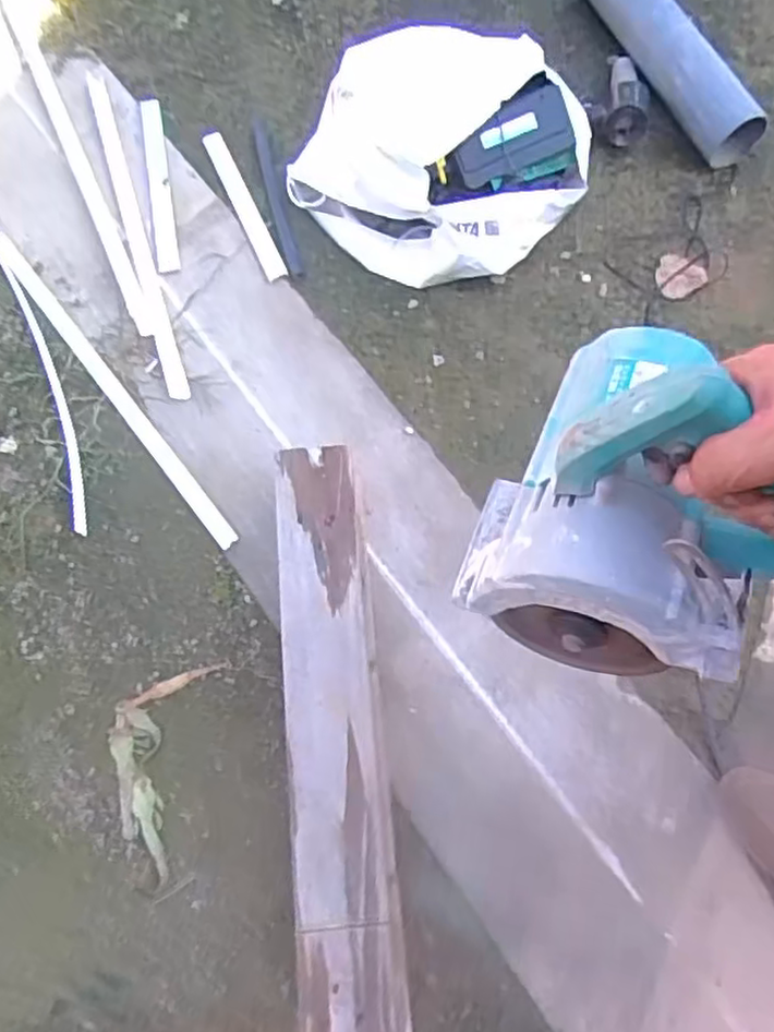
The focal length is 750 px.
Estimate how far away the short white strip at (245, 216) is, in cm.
110.8
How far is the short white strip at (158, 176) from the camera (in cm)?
112.7
